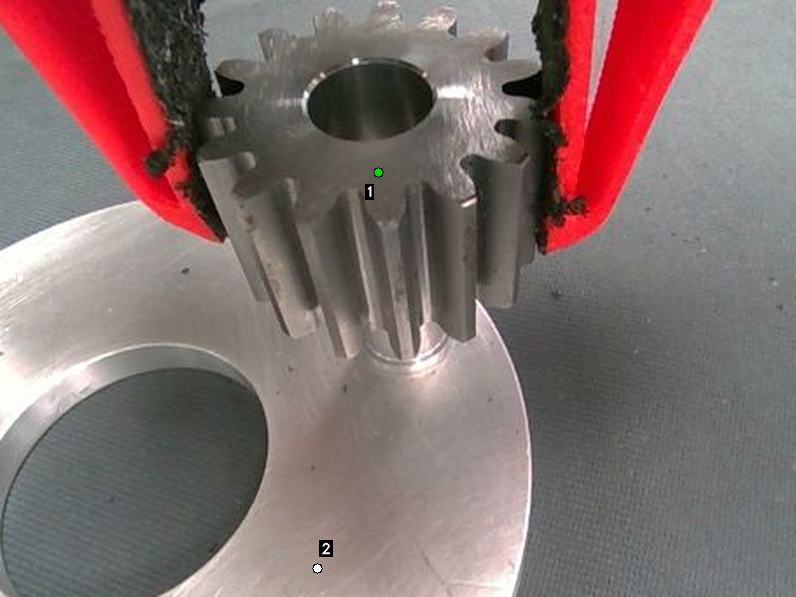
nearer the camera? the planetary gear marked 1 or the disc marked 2 The planetary gear.
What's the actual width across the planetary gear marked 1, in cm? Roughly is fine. 4 centimeters.
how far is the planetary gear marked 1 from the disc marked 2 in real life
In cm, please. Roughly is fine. 6 centimeters.
